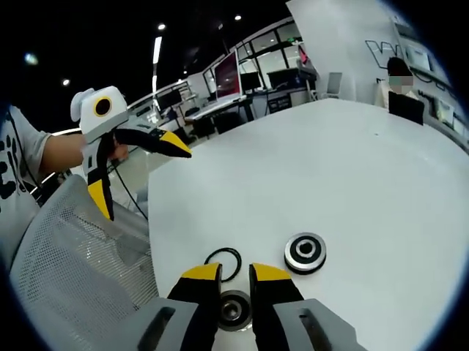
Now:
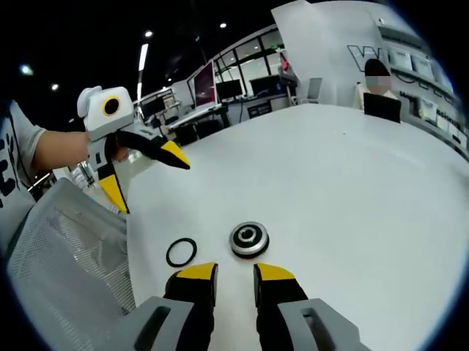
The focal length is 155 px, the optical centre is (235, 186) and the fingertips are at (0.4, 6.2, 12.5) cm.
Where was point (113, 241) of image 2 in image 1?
[130, 240]
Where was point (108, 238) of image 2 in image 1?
[124, 237]
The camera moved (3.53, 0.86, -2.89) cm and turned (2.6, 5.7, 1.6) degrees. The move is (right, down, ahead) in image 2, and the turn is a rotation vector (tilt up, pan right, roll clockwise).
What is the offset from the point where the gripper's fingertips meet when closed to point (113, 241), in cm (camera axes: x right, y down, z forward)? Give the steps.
Same point in image 1: (130, 240)
Lens distortion: too large to triangulate
Depth ≈ 21.1 cm
Right of the camera ≈ -22.9 cm
Down from the camera ≈ 10.3 cm
Offset = (right, down, depth) - fingertips = (-22.9, 10.3, 21.1) - (0.4, 6.2, 12.5) = (-23.3, 4.1, 8.6) cm
Would closing now pinch that exact spot? no
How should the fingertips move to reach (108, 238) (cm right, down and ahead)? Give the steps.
Same point in image 1: (124, 237)
Lens distortion: too large to triangulate
Depth ≈ 20.5 cm
Right of the camera ≈ -23.7 cm
Down from the camera ≈ 9.7 cm
Offset = (right, down, depth) - fingertips = (-23.7, 9.7, 20.5) - (0.4, 6.2, 12.5) = (-24.1, 3.5, 8.0) cm
Would closing now pinch that exact spot? no
